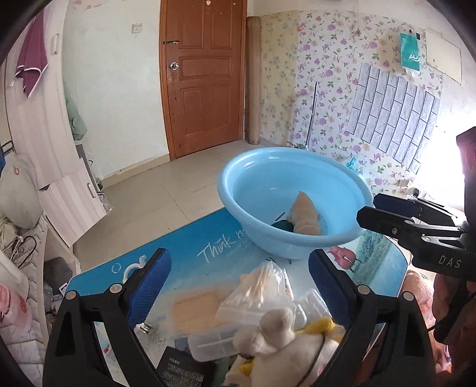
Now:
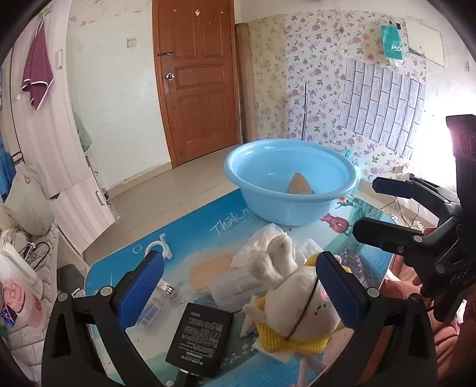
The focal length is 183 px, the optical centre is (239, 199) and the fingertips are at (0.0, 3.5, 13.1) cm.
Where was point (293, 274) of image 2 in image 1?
[288, 347]
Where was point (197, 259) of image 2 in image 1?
[180, 292]
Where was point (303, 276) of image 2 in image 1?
[300, 354]
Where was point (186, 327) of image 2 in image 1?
[164, 372]
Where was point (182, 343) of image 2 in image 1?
out of view
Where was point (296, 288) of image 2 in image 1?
[290, 369]
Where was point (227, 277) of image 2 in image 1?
[210, 333]
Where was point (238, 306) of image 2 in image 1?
[221, 357]
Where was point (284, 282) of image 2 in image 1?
[277, 356]
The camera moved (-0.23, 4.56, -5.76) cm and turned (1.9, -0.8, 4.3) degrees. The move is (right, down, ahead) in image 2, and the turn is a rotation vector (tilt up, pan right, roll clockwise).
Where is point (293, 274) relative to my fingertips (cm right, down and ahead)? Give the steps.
In image 1: (288, 347)
Lens distortion: too large to triangulate
Depth by eye ≈ 15.7 cm
Right of the camera ≈ 5.1 cm
Down from the camera ≈ 7.1 cm
Offset = (right, down, depth) − fingertips = (5.1, 7.1, 15.7) − (0.0, 3.5, 13.1) = (5.1, 3.6, 2.6) cm
Would closing now pinch that exact spot? no
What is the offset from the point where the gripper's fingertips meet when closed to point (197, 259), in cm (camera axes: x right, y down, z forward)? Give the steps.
In image 1: (180, 292)
Lens distortion: too large to triangulate
Depth by eye ≈ 27.3 cm
Right of the camera ≈ -6.6 cm
Down from the camera ≈ 9.5 cm
Offset = (right, down, depth) − fingertips = (-6.6, 9.5, 27.3) − (0.0, 3.5, 13.1) = (-6.6, 6.0, 14.2) cm
Would closing now pinch that exact spot? no
